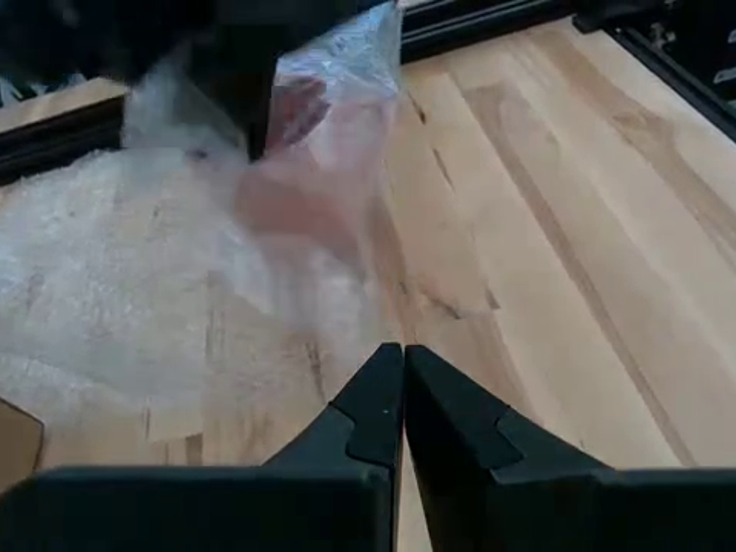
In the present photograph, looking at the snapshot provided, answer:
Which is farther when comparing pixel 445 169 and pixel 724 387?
pixel 445 169

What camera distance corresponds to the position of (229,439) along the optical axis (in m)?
0.273

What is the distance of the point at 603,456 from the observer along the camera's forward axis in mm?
226

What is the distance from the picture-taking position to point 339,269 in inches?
13.42

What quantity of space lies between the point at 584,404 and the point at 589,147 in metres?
0.213

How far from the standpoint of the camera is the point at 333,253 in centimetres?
35.0

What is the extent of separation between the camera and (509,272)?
31.2cm

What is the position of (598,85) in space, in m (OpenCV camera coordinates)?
(0.195, -0.161, 0.421)

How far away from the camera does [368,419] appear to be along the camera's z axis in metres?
0.070

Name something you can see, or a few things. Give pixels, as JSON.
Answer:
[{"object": "mug", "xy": [296, 169]}]

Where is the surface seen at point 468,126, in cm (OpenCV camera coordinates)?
(8.4, -12.6, 42.1)

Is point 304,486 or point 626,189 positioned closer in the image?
point 304,486

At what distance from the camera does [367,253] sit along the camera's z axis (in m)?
0.345

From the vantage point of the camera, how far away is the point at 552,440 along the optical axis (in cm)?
6.5

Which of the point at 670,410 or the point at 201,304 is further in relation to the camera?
the point at 201,304

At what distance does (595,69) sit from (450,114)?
0.433ft

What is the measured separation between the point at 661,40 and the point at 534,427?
54.2cm

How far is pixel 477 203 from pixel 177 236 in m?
0.240
